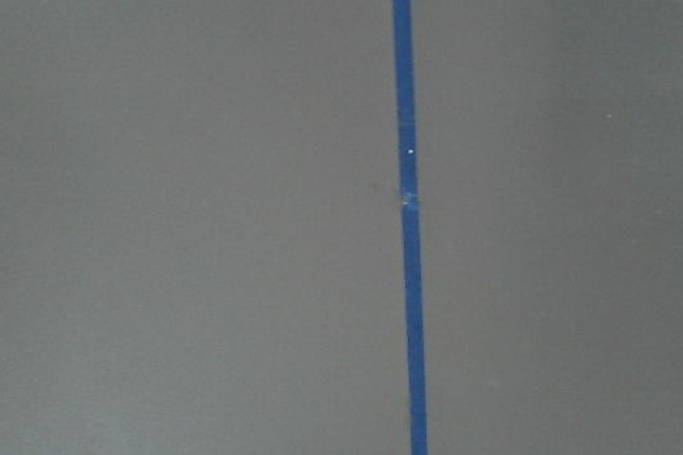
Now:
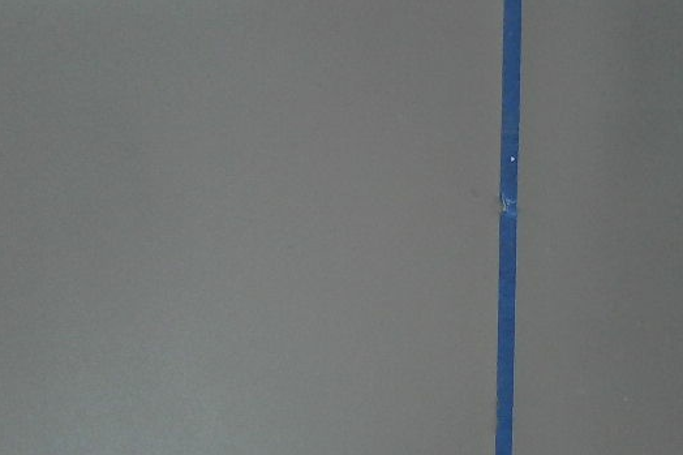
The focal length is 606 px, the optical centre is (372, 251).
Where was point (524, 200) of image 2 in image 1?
[423, 193]
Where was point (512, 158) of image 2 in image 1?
[410, 150]
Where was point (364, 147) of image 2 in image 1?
[256, 144]
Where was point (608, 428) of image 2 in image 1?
[515, 415]
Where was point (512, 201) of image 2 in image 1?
[413, 194]
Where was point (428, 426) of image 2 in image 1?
[338, 426]
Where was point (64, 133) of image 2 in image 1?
out of view
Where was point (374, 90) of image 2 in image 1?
[263, 84]
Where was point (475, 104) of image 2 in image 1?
[368, 96]
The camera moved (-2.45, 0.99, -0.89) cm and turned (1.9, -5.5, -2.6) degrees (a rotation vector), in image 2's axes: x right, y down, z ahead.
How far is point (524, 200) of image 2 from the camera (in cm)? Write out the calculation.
Match in image 1: (423, 193)
Lens distortion: small
Corrected for the turn = (423, 193) rotated by (-1.9, 5.5, 2.6) degrees = (484, 216)
Shift in x = 484 − 524 = -40 px
Pixels from centre = 484 − 372 = 112 px
Depth = (focal length × move right − pixels from centre × move ahead) / shift = (606 × (-2.45) − 112 × (-0.89)) / (-40) = (-1484.7 − (-99.68)) / (-40) = -1385.02 / (-40) = 34.6 cm
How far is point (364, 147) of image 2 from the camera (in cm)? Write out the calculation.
Match in image 1: (256, 144)
Lens distortion: small
Corrected for the turn = (256, 144) rotated by (-1.9, 5.5, 2.6) degrees = (320, 162)
Shift in x = 320 − 364 = -44 px
Pixels from centre = 320 − 372 = -52 px
Depth = (focal length × move right − pixels from centre × move ahead) / shift = (606 × (-2.45) − (-52) × (-0.89)) / (-44) = (-1484.7 − 46.28) / (-44) = -1530.98 / (-44) = 34.8 cm
